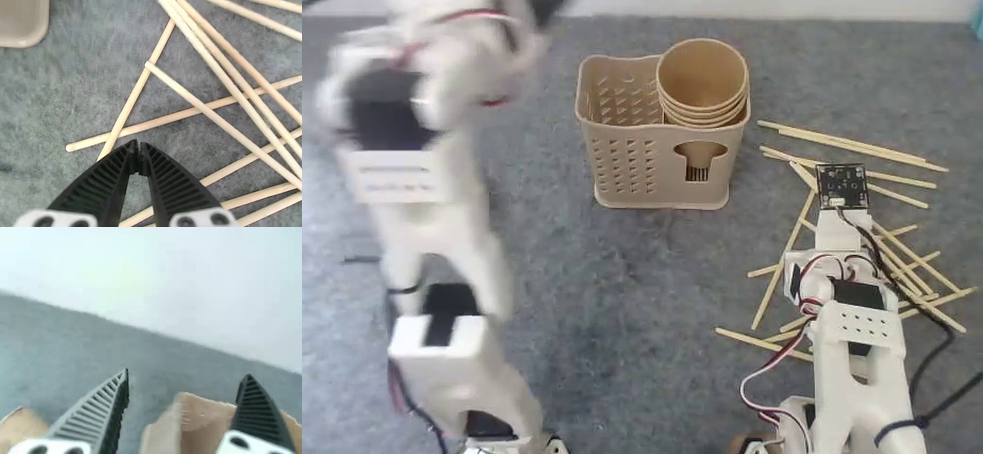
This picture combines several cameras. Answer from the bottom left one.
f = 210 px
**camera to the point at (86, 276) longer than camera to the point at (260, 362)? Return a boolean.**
false

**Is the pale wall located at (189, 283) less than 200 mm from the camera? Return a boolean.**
false

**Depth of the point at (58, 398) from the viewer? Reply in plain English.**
330 mm from the camera.

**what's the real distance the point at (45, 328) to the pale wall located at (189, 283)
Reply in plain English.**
Approximately 275 mm.

